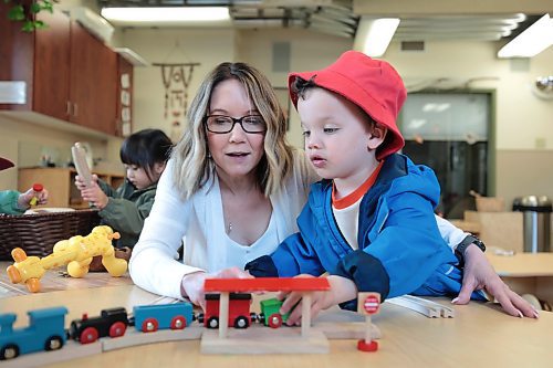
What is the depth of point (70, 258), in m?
1.138
